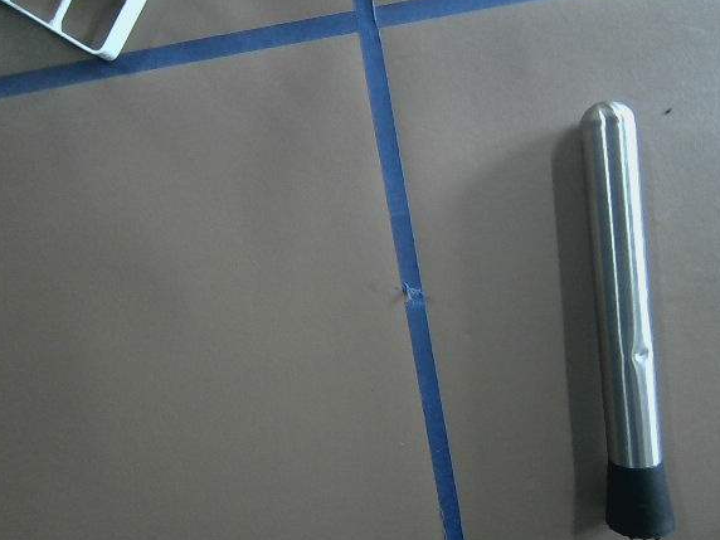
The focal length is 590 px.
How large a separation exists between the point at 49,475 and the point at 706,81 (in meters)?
0.38

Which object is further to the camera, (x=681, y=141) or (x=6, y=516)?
(x=6, y=516)

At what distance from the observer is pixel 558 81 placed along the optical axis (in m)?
0.28

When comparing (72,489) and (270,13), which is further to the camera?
(72,489)

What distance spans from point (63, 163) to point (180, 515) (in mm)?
188

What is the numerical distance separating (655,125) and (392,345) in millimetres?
167

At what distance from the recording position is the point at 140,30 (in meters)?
0.28

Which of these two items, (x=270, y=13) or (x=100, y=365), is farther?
(x=100, y=365)

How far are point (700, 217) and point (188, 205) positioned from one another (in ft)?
0.83

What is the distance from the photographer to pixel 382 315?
0.962 feet

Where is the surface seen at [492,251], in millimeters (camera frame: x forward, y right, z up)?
(289, 66, 9)

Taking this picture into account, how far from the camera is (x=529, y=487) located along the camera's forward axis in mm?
302

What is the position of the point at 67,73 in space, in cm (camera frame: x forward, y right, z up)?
(28.2, -14.0, 9.4)

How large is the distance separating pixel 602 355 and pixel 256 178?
0.621 feet

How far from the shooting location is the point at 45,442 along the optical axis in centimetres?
30.3

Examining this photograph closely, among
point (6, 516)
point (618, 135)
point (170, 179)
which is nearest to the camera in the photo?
point (618, 135)

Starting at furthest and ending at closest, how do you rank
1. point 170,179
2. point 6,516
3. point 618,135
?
1. point 6,516
2. point 170,179
3. point 618,135

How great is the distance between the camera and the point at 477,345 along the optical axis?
0.965 feet

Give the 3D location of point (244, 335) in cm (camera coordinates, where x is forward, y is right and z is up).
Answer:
(29.6, -5.8, -3.3)

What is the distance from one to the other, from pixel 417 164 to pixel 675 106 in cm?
12.7

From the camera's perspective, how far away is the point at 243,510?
12.03 inches

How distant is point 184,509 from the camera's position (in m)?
0.31

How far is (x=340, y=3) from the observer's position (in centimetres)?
27.7
